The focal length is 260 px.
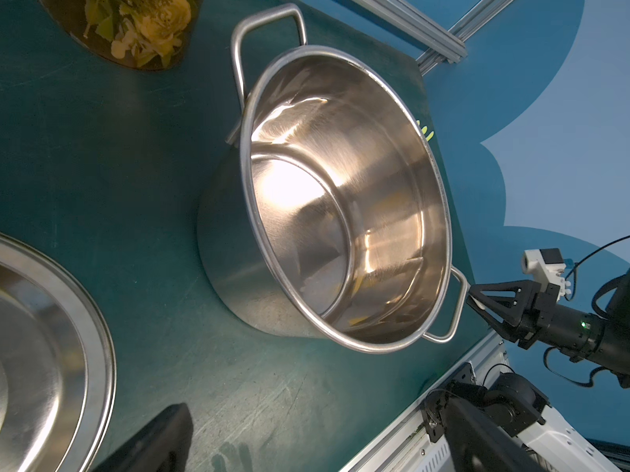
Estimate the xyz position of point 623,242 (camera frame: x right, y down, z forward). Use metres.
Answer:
(0.615, 0.012, 0.515)

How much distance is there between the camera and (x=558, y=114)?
1.855 ft

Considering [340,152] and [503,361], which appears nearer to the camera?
[340,152]

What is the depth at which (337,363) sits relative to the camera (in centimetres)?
38.4

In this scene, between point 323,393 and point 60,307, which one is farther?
point 323,393

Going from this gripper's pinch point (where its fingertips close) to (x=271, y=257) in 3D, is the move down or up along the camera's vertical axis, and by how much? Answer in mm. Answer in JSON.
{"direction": "up", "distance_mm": 43}

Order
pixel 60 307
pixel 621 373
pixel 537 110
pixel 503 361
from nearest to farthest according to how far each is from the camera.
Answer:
pixel 60 307 < pixel 621 373 < pixel 537 110 < pixel 503 361

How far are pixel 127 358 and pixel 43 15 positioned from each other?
1.027 ft

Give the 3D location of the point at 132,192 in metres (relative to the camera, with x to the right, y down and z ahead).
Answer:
(-0.186, -0.041, 0.275)

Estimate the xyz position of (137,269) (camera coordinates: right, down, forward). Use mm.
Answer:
(-176, 31, 264)

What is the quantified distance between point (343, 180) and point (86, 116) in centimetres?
30.7

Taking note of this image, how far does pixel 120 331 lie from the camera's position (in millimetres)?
246

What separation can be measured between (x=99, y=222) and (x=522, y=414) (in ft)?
1.983

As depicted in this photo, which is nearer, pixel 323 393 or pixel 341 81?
pixel 341 81

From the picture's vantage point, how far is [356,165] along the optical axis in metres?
0.385

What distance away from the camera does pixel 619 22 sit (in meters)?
0.497

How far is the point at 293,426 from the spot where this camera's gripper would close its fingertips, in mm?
289

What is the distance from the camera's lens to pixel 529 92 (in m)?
0.598

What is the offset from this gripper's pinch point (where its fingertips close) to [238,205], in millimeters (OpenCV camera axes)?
(-53, -74, 88)

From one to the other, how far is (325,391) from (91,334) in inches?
10.92

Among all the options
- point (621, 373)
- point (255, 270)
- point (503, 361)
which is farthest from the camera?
point (503, 361)

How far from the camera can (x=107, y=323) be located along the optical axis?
0.793ft

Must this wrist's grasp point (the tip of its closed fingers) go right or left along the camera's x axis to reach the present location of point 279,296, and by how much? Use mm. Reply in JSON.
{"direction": "left", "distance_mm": 25}

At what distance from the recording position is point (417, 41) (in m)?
0.659

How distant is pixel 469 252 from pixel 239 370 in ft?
2.251

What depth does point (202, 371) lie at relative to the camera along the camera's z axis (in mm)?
278

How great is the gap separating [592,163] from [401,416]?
0.605m
